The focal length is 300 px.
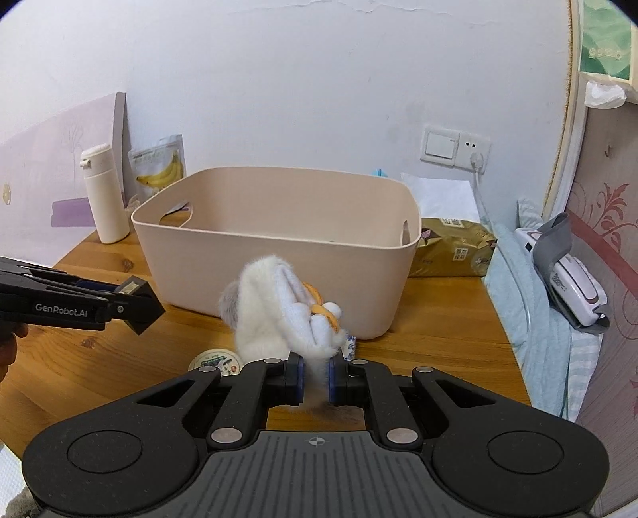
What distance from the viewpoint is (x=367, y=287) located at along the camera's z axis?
0.244m

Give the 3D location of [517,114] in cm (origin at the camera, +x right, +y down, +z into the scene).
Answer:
(49.0, -40.4, 51.6)

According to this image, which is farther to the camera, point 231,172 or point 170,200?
point 231,172

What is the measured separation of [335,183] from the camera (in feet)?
1.289

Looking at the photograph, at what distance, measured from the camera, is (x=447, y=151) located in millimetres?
608

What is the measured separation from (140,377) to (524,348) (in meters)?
0.498

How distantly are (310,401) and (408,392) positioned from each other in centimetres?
5.3

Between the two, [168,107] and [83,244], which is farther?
[168,107]

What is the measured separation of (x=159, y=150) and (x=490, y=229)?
0.665 m

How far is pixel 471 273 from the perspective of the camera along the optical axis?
397 millimetres

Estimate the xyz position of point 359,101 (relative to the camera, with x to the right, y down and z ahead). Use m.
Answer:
(0.097, -0.400, 0.575)

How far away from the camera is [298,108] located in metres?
0.600

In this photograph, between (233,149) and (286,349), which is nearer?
(286,349)

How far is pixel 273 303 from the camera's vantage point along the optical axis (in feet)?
0.462

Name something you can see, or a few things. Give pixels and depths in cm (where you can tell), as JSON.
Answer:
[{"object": "round tin", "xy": [217, 362]}, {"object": "gold-coloured package", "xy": [453, 247], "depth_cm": 36.5}, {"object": "fluffy white plush toy", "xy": [275, 307], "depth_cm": 13.8}]

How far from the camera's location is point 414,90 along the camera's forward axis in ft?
1.773

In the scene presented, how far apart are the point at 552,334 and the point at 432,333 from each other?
0.941ft

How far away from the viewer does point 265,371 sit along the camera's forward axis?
0.302 ft
